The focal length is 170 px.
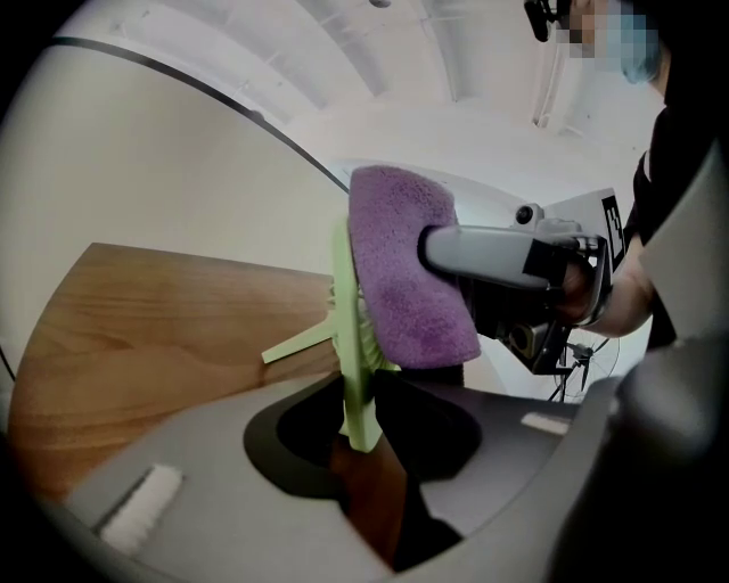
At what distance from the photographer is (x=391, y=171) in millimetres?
71

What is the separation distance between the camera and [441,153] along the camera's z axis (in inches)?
72.47

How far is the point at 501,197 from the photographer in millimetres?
1597

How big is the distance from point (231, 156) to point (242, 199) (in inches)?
3.19

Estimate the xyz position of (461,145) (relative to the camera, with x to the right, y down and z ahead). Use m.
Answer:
(1.357, -1.926, 1.705)

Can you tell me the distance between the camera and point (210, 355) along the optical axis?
0.361 feet

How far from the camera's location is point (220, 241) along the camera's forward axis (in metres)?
0.266

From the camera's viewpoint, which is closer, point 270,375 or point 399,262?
point 399,262

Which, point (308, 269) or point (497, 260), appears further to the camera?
point (308, 269)

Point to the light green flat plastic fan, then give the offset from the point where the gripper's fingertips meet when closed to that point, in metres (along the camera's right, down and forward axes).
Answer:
(354,377), offset (-0.012, 0.000, -0.014)

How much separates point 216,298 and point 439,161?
2691mm

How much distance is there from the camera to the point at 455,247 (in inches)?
3.07

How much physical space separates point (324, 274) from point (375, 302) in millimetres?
477

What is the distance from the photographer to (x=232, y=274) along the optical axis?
251 millimetres

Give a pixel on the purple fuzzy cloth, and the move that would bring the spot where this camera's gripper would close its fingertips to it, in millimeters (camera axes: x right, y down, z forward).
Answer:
(403, 273), offset (14, -61, -25)

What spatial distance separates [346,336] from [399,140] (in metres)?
3.154

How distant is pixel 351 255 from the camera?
3.75 inches

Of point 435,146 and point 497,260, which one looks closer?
point 497,260

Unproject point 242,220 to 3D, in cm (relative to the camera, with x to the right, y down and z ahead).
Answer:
(-23.0, -13.2, 28.1)
